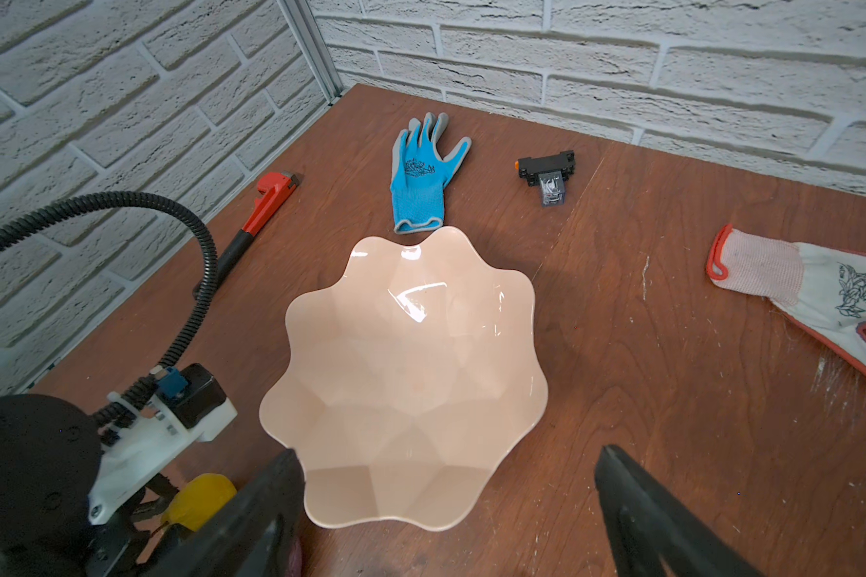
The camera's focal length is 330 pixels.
- To end up at the blue glove near <420, 175>, does the white-and-orange glove near <819, 296> have to move farther from the camera or closer to it?
- Farther
- When the blue glove near <420, 175> is moved to the peach-pink fruit bowl near <415, 347>, is the motion up or down in the image?
- Down
- Imagine someone sliding the peach-pink fruit bowl near <415, 347> over to the white-and-orange glove near <819, 296>. Right or left, in the image?
- Right
- The blue glove near <420, 175> is where the white-and-orange glove near <819, 296> has to end up. Which way does it move, left or right?
- Left
